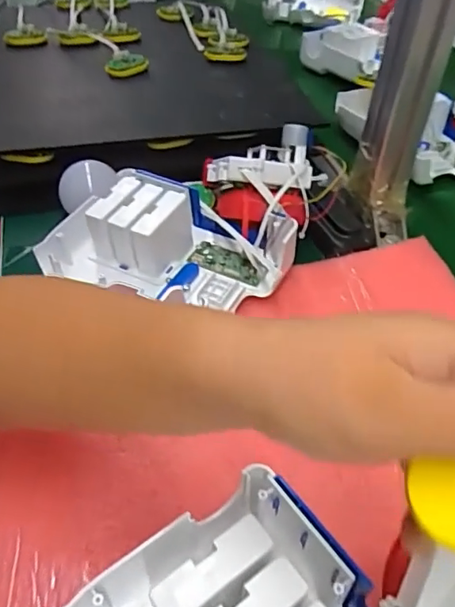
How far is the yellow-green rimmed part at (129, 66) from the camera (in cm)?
67.3
